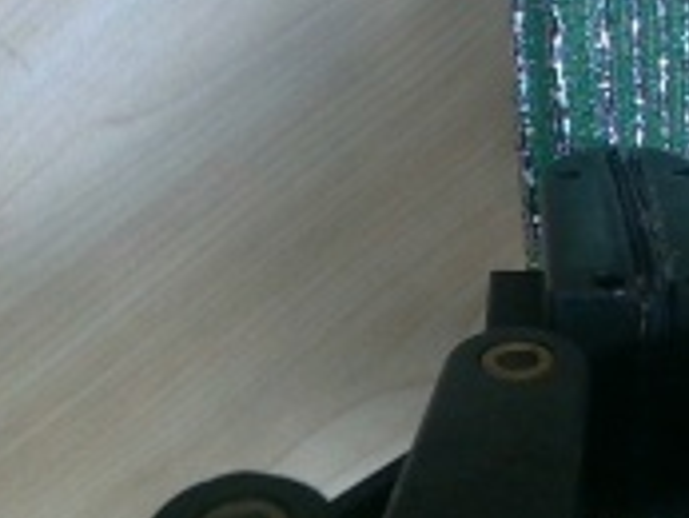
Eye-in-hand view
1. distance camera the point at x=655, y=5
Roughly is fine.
The point at x=655, y=5 sits about 5 inches away.
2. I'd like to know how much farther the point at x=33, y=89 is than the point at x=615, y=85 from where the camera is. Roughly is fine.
By about 5 inches.
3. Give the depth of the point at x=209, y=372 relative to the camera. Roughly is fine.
About 10 inches.
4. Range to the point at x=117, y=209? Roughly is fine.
It's roughly 10 inches from the lens.
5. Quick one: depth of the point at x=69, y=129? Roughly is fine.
The camera is 10 inches from the point at x=69, y=129.
